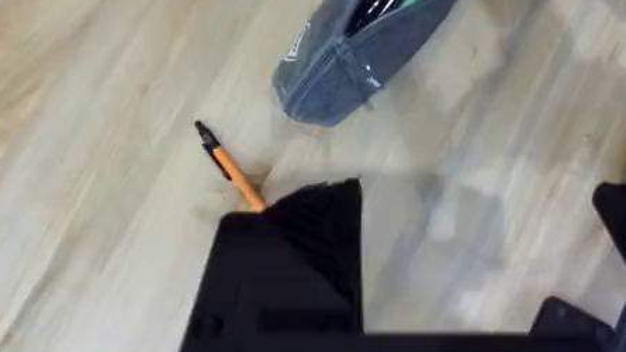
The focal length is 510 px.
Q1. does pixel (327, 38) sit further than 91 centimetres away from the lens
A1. No

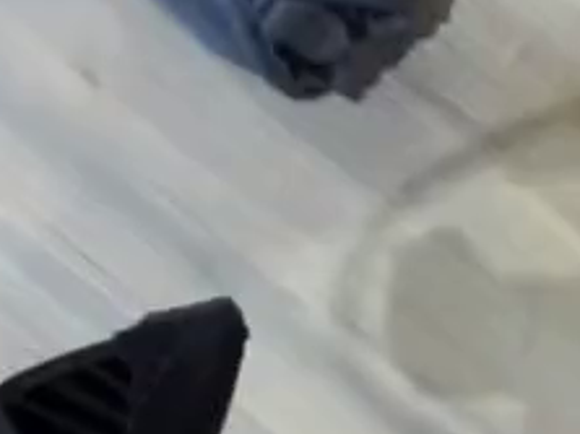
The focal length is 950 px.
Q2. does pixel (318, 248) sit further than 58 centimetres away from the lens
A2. No

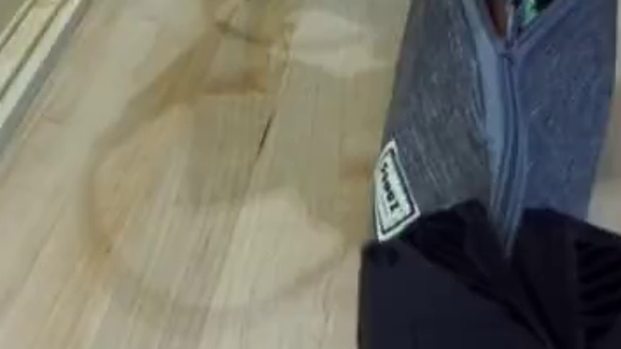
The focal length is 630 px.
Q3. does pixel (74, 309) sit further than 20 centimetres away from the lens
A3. Yes

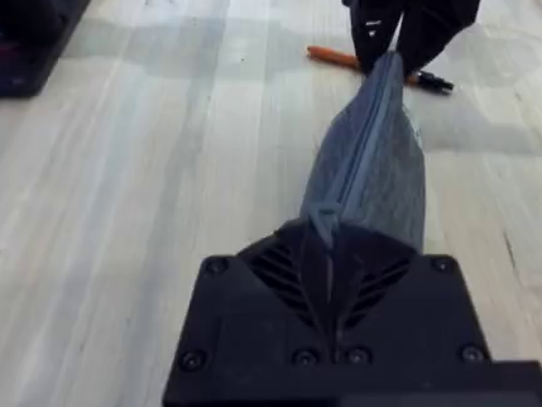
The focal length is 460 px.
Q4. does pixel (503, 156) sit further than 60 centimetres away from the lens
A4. No

